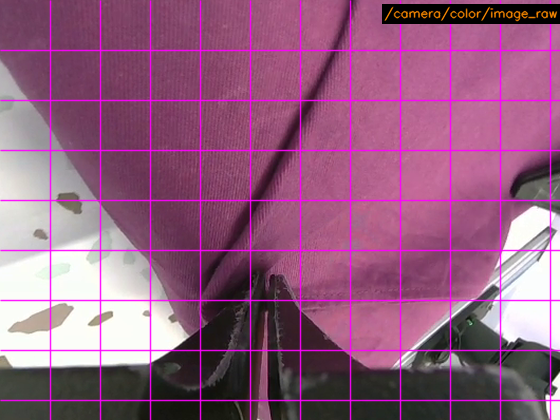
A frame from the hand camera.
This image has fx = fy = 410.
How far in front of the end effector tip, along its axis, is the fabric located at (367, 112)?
21 mm

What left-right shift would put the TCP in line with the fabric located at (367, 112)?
right by 31 mm

